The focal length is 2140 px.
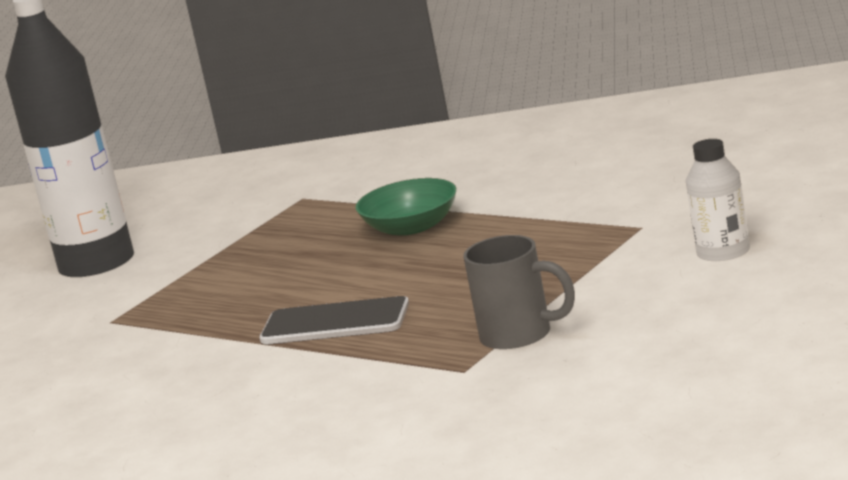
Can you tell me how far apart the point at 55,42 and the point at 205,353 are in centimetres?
41.2

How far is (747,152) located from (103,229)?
0.713 metres

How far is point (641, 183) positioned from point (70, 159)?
2.034 ft

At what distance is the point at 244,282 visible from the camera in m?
2.274

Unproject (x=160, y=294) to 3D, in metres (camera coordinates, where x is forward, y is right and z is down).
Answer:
(2.287, -0.281, 0.058)

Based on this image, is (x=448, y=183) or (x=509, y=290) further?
(x=448, y=183)

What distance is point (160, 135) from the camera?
5.158 m

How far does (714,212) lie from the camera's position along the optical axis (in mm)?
2078

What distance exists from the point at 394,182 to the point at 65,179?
360 mm

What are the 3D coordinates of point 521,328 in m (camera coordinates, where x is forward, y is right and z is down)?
(1.993, 0.091, 0.082)

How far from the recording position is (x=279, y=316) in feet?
7.057

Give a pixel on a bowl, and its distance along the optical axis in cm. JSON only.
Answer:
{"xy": [407, 205], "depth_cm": 236.6}

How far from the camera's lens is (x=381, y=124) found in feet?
15.564

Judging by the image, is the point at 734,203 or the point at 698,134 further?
the point at 698,134

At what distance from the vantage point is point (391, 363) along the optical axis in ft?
6.630

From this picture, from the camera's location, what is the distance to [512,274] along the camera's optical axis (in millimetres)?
1972

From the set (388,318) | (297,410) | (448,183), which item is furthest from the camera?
(448,183)

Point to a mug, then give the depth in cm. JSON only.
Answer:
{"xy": [512, 291], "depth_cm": 197.8}

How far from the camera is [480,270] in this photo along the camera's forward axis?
6.483 feet
